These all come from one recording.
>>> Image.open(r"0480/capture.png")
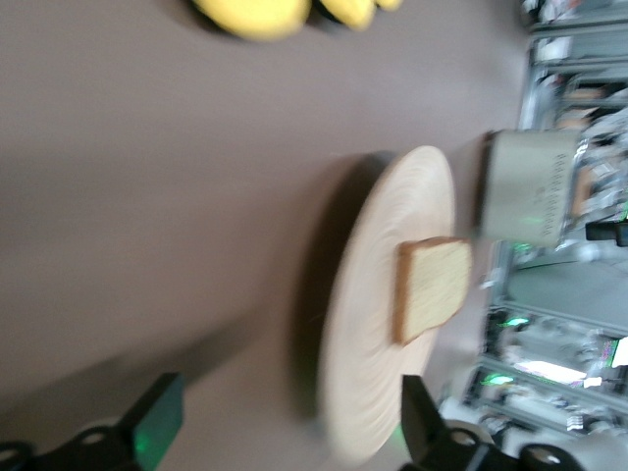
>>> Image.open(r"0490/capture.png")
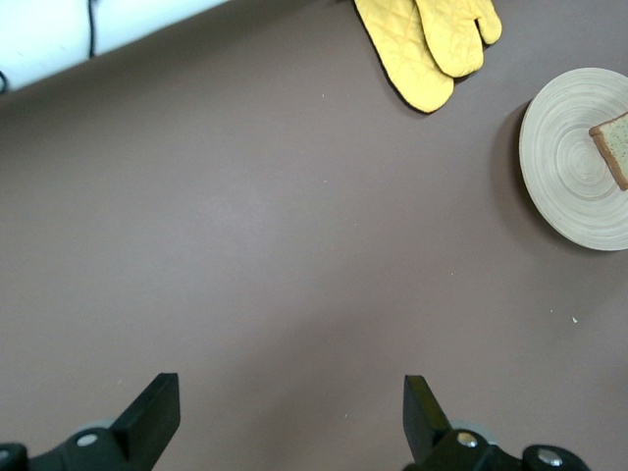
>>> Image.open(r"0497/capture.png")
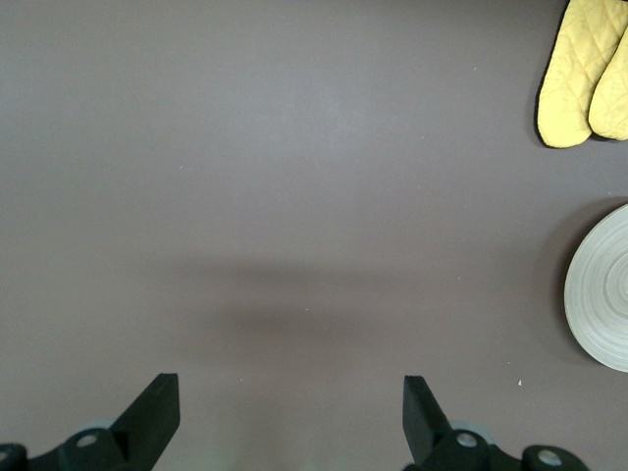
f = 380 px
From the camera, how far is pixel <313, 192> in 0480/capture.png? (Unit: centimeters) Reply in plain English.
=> Roughly 27.6cm.
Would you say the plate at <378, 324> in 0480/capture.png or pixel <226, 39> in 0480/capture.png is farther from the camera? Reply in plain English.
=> The plate at <378, 324> in 0480/capture.png lies farther out.
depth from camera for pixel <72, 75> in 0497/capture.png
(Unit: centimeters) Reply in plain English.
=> The depth is 54.9cm.
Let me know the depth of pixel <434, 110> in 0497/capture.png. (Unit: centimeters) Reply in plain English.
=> That's 58.0cm.
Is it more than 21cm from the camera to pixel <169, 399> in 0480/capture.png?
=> nope
